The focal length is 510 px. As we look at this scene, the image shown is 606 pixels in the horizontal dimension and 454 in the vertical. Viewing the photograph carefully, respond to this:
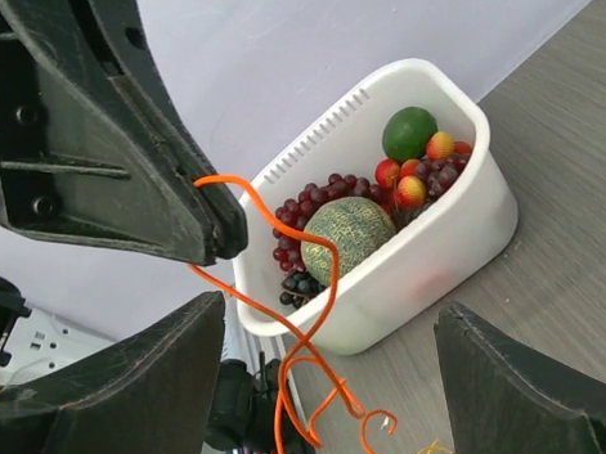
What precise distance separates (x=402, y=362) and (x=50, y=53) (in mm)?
504

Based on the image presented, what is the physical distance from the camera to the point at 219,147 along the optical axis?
2.430 ft

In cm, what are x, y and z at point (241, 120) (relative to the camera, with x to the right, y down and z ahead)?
(-8.6, -15.0, 72.5)

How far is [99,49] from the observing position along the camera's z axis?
0.545ft

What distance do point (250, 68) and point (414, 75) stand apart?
0.221 meters

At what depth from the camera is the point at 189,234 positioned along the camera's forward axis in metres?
0.145

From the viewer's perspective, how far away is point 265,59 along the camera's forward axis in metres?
0.684

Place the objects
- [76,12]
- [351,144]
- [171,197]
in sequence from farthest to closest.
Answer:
[351,144] > [76,12] > [171,197]

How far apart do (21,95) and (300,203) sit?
536 mm

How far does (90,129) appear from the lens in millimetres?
159

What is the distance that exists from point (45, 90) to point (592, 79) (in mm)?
624

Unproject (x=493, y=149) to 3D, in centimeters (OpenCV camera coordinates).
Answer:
(24.9, -10.1, 64.5)

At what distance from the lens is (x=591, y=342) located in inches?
17.25

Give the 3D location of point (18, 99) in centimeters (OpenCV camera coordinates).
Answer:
(-9.0, -4.0, 16.7)

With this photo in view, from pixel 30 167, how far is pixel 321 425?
1.705 ft

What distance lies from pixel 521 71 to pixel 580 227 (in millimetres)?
284

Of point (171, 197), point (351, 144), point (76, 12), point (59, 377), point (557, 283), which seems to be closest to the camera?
point (59, 377)

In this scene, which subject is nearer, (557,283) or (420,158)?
(557,283)

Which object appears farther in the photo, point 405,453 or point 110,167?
point 405,453

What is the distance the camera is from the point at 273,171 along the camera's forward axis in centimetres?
70.6

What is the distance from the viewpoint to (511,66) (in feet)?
2.459

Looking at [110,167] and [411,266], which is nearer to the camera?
[110,167]

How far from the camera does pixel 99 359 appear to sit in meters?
0.097
